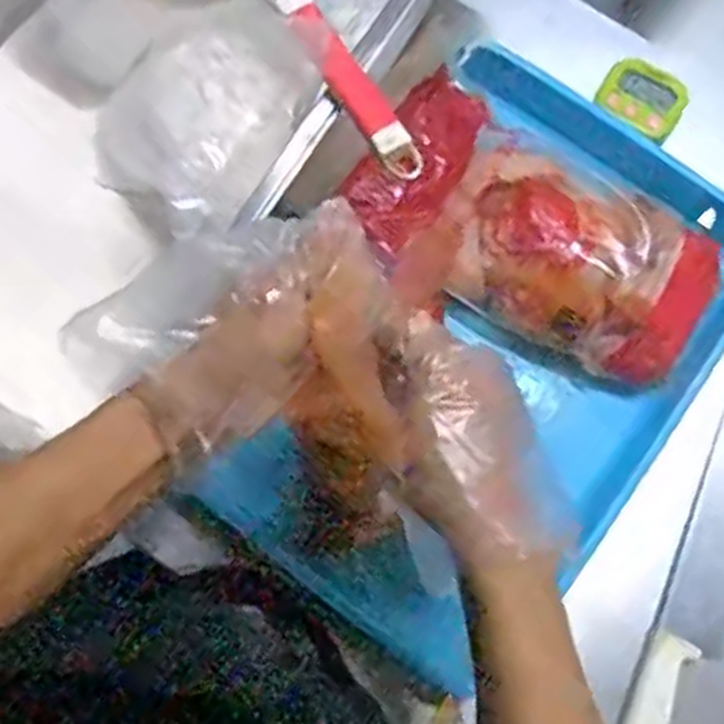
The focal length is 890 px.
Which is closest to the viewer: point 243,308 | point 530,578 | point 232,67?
point 243,308

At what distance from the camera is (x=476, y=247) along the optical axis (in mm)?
640

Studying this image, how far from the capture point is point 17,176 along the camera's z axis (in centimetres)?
68.6

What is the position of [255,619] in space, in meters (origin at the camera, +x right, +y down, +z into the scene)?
(-0.049, 0.118, 0.426)

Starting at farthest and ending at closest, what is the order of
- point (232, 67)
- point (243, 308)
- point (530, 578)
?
1. point (232, 67)
2. point (530, 578)
3. point (243, 308)

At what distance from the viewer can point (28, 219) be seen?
68.3cm

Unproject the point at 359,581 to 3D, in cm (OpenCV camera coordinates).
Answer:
(-0.1, 10.4, 43.3)

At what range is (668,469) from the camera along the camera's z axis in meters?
0.663

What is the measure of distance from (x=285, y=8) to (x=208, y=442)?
0.984ft

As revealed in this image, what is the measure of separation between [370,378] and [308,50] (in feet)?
0.783

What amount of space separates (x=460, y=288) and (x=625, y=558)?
0.234 metres

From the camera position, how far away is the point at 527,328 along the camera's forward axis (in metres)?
0.640

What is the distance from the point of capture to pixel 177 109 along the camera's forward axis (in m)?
0.611

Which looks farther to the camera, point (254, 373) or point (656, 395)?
point (656, 395)

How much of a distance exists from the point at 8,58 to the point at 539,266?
1.436 ft

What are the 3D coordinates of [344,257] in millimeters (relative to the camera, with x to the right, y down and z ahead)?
(-8, -51, 432)

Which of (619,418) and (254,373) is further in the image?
(619,418)

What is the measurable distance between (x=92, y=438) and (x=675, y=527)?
42.5 centimetres

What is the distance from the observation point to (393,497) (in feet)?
1.434

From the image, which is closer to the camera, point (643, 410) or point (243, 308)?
point (243, 308)

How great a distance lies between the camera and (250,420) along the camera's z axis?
1.394 feet

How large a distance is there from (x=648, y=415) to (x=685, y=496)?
0.225ft

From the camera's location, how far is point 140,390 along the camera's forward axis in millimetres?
417
